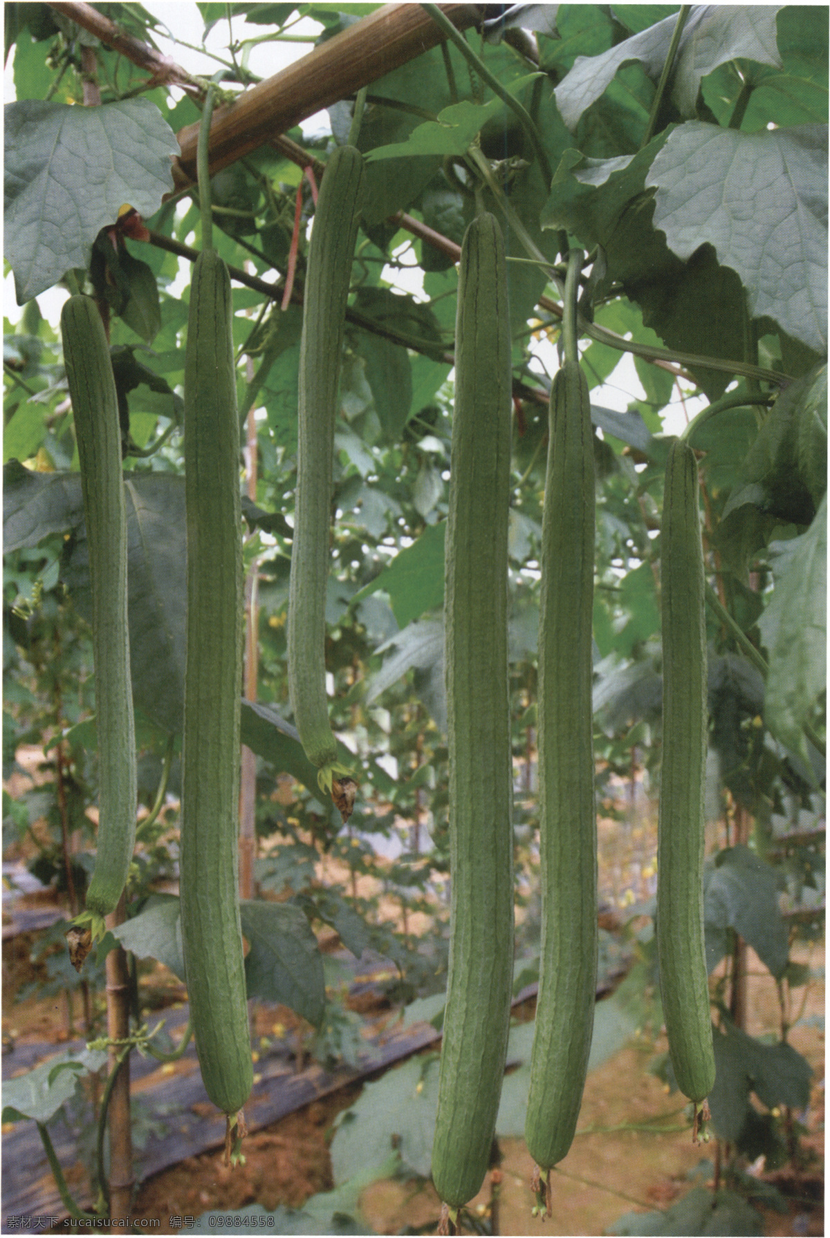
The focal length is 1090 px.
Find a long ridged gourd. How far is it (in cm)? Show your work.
Pixel: (477, 727)
Edge pixels: (462, 1202), (485, 214)
Span in the image = √((485 − 462)² + (1202 − 214)²) = 988 px
Actual span ≈ 56.3 cm
Depth = focal length × actual span / span in the image = 1090 × 56.3 / 988 = 62.1 cm
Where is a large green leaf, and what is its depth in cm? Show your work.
Pixel: (648, 256)
Edge pixels: (564, 155), (727, 380)
Span in the image = √((727 − 564)² + (380 − 155)²) = 278 px
Actual span ≈ 19.3 cm
Depth = focal length × actual span / span in the image = 1090 × 19.3 / 278 = 75.7 cm
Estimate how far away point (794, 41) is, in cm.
79.0
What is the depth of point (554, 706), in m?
0.639
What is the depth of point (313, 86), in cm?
76.8
